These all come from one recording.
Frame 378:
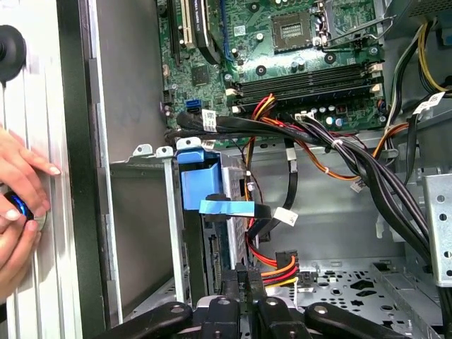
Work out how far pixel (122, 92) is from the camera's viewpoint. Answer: Approximately 25.8 cm.
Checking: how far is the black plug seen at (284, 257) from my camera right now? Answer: Approximately 19.3 cm.
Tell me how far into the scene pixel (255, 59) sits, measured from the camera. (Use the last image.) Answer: Approximately 31.7 cm.
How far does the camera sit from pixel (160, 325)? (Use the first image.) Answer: Approximately 9.3 cm.
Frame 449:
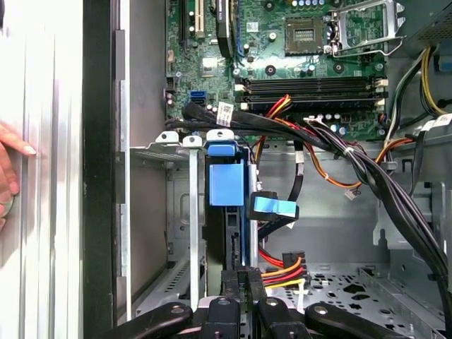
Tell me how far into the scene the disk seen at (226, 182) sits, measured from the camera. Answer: Approximately 17.6 cm.
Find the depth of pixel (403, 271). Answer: Approximately 27.8 cm.
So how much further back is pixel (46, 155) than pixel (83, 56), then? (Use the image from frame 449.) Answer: Approximately 18.7 cm.
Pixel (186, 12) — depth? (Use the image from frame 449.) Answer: Approximately 31.6 cm.
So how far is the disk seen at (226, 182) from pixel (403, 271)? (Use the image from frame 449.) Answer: Approximately 22.5 cm.
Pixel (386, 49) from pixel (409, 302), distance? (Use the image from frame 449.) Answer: Approximately 24.9 cm.
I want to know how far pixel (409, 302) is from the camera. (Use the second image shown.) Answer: Approximately 23.7 cm.
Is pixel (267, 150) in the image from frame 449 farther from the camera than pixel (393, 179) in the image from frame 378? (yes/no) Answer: Yes.
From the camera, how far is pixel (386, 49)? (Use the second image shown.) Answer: Approximately 29.4 cm.
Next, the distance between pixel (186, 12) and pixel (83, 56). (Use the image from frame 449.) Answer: Approximately 19.0 cm.
